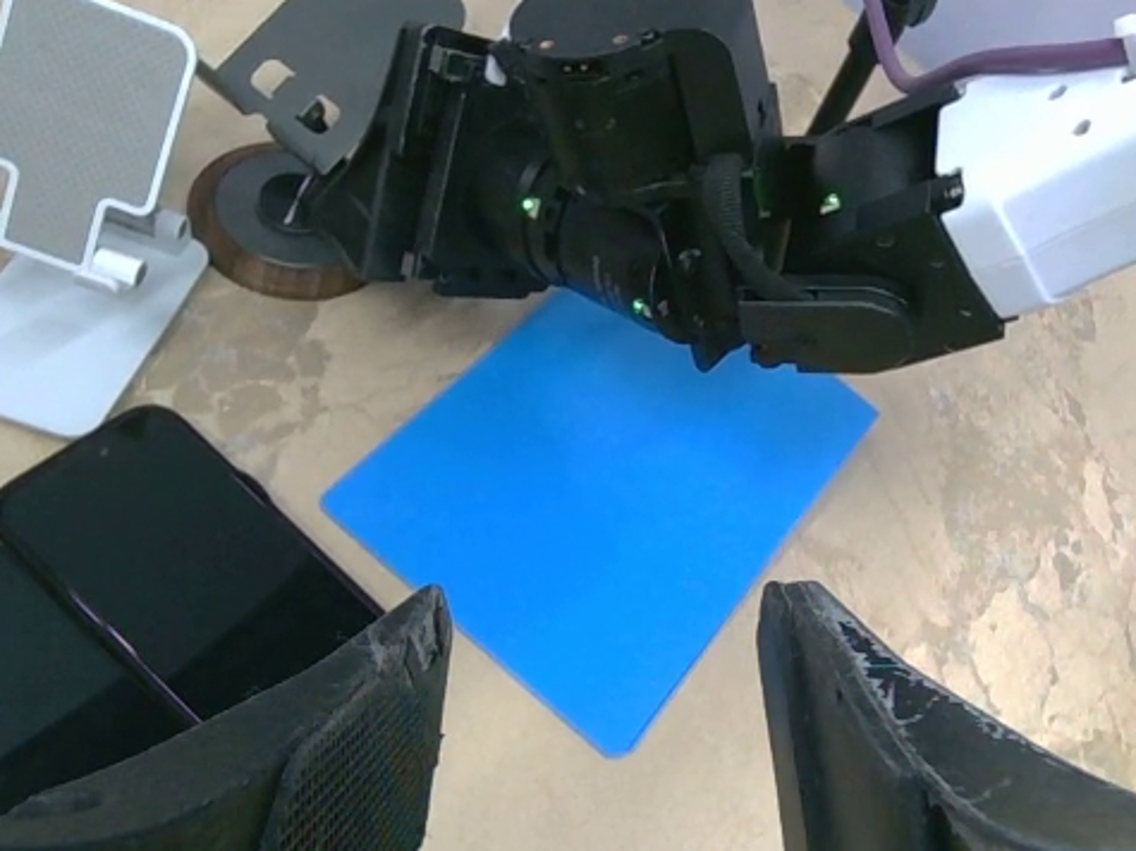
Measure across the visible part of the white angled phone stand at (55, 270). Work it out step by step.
True size ≈ 15.9 cm
Edges: (4, 417), (146, 16)
Size in the image = √((146 - 4)² + (417 - 16)²) = 425 px
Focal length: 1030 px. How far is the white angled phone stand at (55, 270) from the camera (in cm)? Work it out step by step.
Distance = focal length · true size / size in the image = 1030 · 15.9 / 425 = 38.5 cm
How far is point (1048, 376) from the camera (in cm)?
61.4
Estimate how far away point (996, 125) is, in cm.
30.0
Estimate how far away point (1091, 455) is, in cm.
59.0
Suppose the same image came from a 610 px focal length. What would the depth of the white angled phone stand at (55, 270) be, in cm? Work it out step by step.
Distance = focal length · true size / size in the image = 610 · 15.9 / 425 = 22.8 cm
